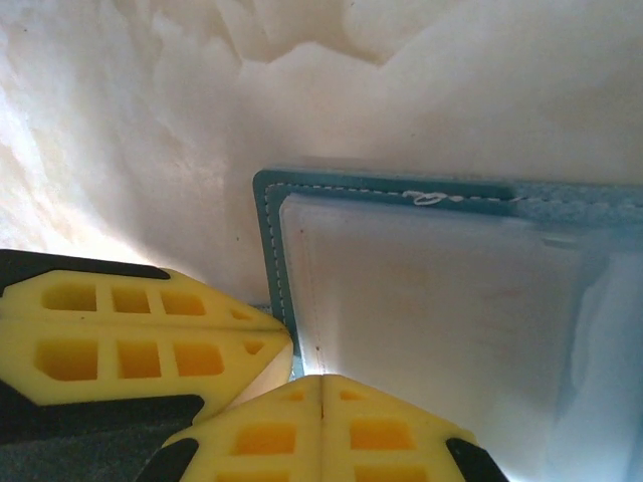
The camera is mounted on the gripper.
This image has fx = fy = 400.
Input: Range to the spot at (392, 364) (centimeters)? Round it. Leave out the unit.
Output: 9
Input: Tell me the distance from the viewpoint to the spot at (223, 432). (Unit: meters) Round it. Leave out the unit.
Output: 0.07
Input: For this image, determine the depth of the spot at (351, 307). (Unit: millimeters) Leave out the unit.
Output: 92
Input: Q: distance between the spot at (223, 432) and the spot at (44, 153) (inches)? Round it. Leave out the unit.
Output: 6
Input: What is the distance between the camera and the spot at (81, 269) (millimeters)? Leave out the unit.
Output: 92
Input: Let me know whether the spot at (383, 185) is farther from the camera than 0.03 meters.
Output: yes
